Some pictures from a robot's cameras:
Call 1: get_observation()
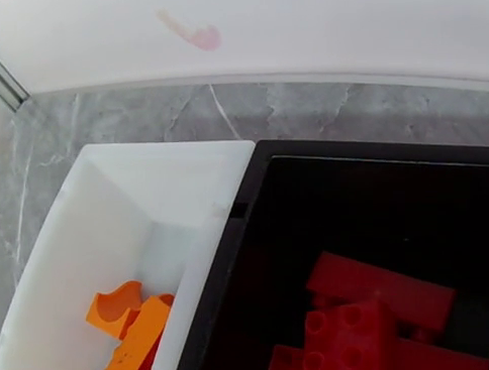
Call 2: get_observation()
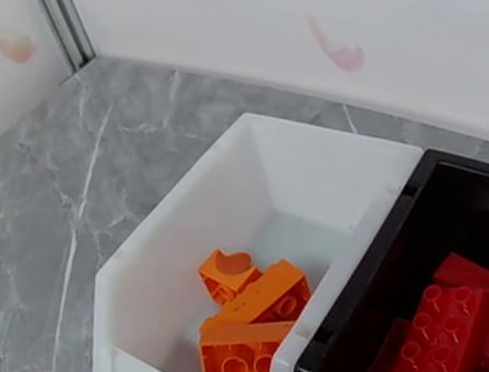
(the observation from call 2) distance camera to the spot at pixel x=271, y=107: 49.8 cm
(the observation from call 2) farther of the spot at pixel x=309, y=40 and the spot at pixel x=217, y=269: the spot at pixel x=309, y=40
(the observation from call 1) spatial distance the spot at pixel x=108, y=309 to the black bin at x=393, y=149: 17.8 cm
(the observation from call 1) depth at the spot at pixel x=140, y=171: 22.6 cm
